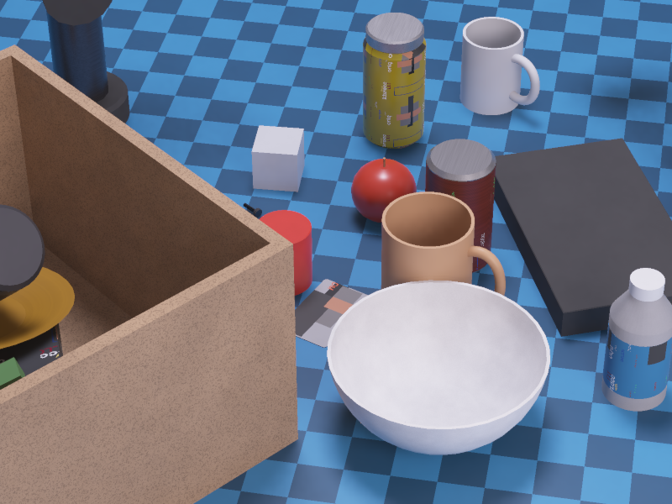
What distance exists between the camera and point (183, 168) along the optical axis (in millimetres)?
1626

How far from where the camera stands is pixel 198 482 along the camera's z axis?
1.613 metres

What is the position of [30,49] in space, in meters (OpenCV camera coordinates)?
(-0.348, -0.231, 2.177)

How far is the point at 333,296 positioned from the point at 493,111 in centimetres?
34.9

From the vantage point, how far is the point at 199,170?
1.993m

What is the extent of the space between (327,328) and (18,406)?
447 millimetres

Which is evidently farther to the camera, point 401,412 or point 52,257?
point 52,257

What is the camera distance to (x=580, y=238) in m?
1.852

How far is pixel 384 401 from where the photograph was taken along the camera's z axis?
1.710 m

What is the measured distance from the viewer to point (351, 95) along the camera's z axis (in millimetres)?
2101

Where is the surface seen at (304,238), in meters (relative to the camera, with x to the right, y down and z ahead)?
(-0.030, -0.012, 1.799)

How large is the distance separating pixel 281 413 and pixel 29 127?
38.5 centimetres

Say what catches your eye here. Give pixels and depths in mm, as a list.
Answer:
- bowl [438,364]: 1742 mm
- cube [278,158]: 1940 mm

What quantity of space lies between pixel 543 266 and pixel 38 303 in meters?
0.484

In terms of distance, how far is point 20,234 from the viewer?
5.188 feet

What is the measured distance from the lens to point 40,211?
1862 mm

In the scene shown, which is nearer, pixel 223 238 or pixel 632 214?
pixel 223 238

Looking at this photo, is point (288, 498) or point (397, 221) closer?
point (288, 498)
